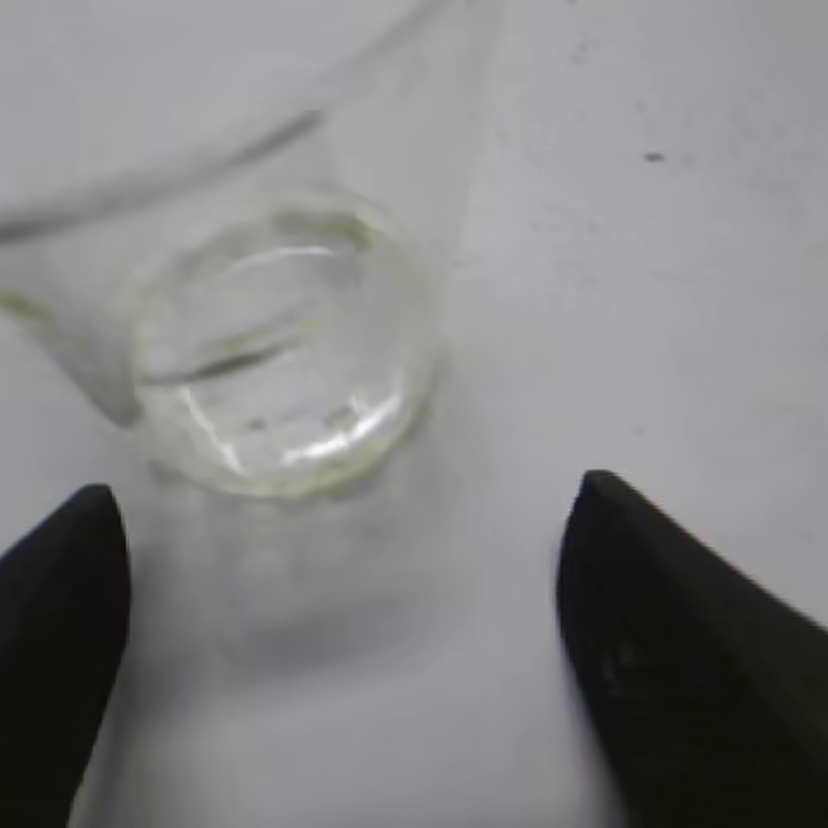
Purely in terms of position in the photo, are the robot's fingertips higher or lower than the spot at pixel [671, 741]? higher
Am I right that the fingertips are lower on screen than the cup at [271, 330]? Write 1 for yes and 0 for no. 1
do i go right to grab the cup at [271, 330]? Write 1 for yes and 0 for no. 0
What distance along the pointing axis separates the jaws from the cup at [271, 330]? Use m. 0.029 m
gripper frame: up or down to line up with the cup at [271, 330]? up
